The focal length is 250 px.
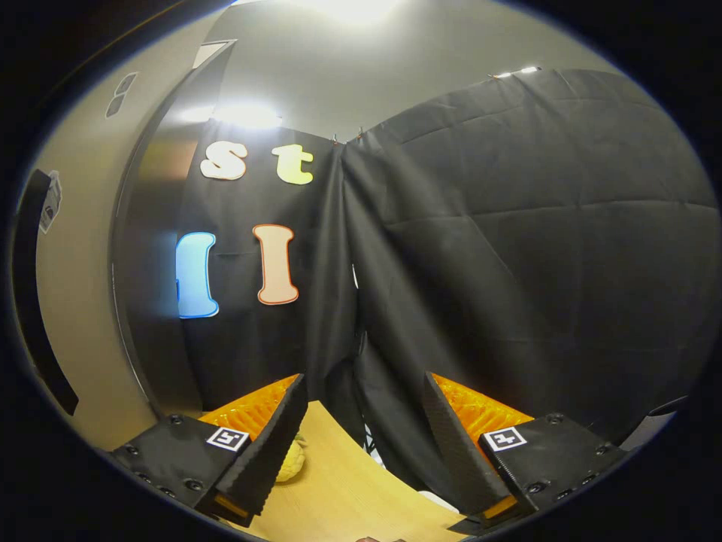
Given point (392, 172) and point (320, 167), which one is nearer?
point (392, 172)

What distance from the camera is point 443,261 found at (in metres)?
0.64

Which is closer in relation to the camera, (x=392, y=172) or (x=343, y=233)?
(x=392, y=172)

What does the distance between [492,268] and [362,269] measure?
49.2cm

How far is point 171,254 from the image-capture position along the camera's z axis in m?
0.39

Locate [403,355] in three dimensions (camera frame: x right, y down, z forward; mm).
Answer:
(135, 305, 712)

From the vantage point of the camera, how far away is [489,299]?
536 millimetres

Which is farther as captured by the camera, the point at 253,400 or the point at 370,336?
the point at 370,336

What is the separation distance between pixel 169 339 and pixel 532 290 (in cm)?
80.3

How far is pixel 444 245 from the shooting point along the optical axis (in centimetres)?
64.4

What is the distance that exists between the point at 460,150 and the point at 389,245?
444mm

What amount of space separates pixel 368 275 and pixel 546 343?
25.34 inches

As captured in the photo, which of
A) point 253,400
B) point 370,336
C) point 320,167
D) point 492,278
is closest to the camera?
point 253,400

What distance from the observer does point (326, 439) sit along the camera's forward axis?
0.54m

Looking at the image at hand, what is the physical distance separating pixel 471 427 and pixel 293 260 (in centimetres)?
86.9

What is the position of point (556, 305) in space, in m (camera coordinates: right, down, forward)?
(0.445, 0.085, 0.407)

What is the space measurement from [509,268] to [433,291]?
0.775 ft

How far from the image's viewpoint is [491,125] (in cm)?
51.5

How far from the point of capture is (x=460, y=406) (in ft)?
0.31

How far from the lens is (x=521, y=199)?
0.48 m

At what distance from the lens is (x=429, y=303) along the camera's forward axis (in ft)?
2.23

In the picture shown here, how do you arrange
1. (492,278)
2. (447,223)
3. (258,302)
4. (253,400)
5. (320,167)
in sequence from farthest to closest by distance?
(320,167) → (258,302) → (447,223) → (492,278) → (253,400)

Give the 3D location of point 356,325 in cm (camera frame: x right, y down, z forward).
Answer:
(-2.1, 25.8, 97.8)
